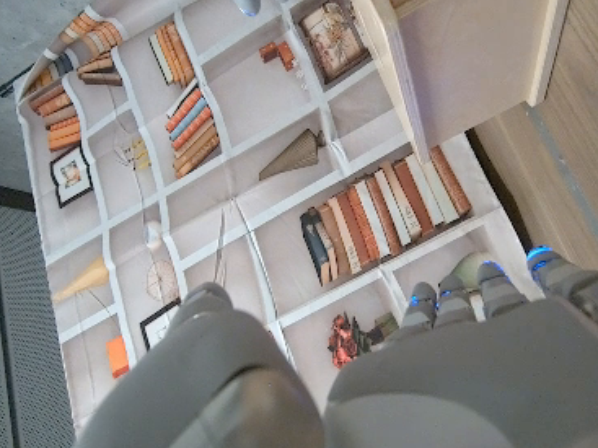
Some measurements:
Is point <383, 175> nearer to the point the photo was taken from than the wooden box @ <471, 20>?
Answer: no
Distance of point <393, 160> from the lens?
Answer: The z-distance from the camera to point <393, 160> is 57 centimeters.
Point <561, 163> and point <435, 149>: which of them is farther from the lens?
Answer: When point <561, 163> and point <435, 149> are compared by camera distance, the farther is point <435, 149>.
